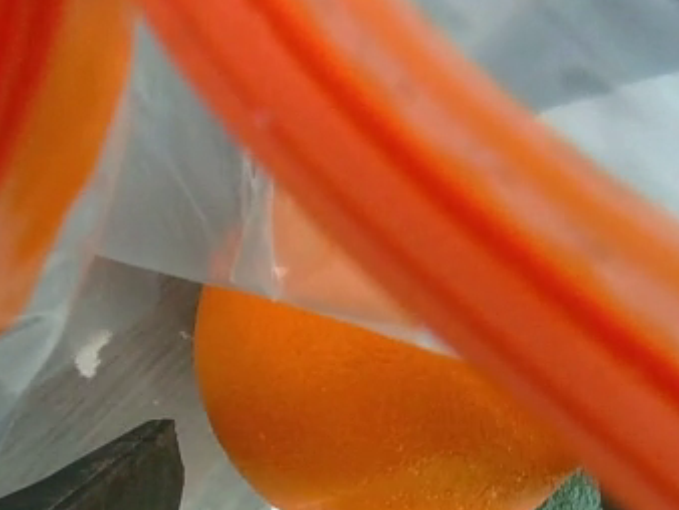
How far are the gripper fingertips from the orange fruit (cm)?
2.0
